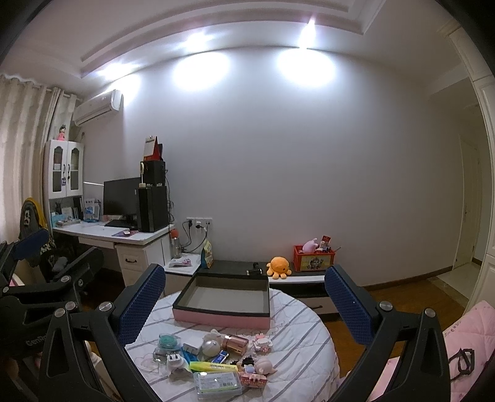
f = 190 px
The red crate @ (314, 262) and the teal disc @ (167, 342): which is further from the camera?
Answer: The red crate
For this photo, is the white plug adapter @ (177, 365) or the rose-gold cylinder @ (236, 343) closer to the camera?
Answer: The white plug adapter
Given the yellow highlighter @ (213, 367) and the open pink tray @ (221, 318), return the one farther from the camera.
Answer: The open pink tray
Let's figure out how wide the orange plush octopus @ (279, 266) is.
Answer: 6.9 in
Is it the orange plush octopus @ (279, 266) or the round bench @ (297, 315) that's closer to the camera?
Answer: The round bench
